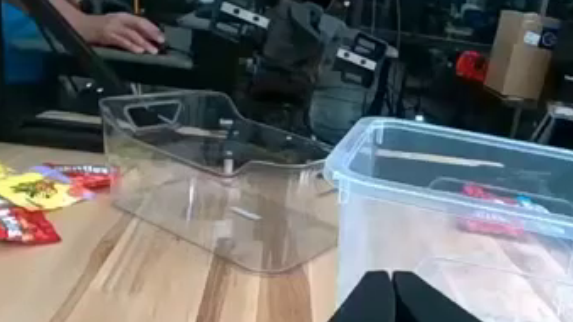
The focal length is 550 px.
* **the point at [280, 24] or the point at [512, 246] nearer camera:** the point at [512, 246]
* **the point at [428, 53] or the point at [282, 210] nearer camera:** the point at [282, 210]
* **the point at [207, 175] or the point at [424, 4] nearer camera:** the point at [207, 175]
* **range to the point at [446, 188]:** 0.455 metres
